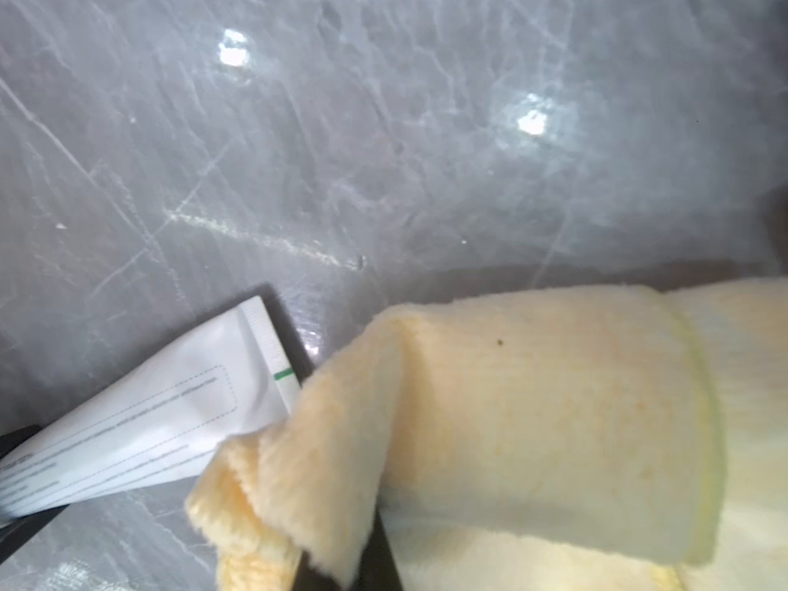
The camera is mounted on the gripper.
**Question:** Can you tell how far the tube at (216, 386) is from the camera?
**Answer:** The tube at (216, 386) sits about 13.0 centimeters away.

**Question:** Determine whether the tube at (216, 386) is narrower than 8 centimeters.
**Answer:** Yes

